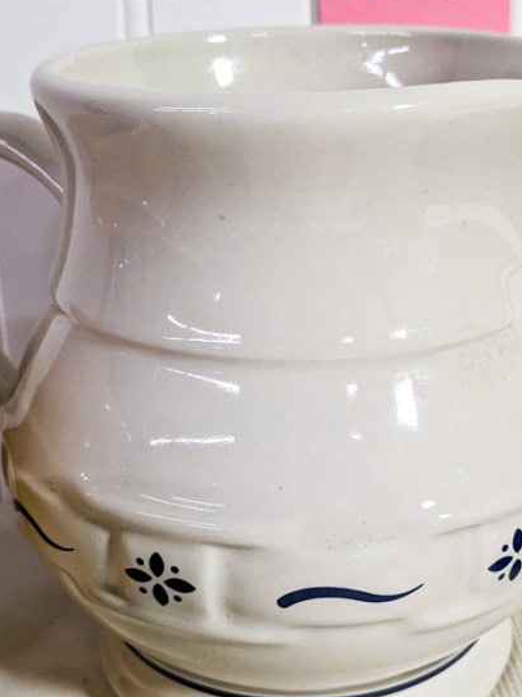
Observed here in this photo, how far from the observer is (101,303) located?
12.3 inches

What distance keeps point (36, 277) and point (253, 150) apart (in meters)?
0.25

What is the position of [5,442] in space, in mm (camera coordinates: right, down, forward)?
(-84, 31, 356)

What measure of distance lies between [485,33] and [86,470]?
8.2 inches

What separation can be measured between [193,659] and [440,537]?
0.09 m

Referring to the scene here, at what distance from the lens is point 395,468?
29 cm

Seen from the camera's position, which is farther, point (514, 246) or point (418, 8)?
point (418, 8)

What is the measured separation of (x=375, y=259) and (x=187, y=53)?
16cm

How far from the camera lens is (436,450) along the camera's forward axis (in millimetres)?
294

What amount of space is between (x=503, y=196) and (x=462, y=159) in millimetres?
23

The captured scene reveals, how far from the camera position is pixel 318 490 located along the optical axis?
0.95ft

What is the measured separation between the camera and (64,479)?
1.05 feet

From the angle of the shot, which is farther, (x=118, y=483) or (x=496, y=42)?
(x=496, y=42)

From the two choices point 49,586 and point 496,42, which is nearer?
point 496,42

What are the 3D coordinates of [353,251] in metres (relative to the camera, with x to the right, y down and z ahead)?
(0.02, -0.03, 0.29)

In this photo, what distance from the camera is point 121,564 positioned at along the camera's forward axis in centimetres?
32

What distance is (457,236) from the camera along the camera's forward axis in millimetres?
294

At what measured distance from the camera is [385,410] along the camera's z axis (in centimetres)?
29

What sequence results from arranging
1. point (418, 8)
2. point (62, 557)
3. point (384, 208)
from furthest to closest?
point (418, 8) > point (62, 557) > point (384, 208)

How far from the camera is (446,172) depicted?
0.92ft

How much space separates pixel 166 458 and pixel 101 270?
0.19ft

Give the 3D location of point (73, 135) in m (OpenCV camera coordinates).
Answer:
(-0.05, -0.06, 0.30)

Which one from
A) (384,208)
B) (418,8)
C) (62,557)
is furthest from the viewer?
(418,8)
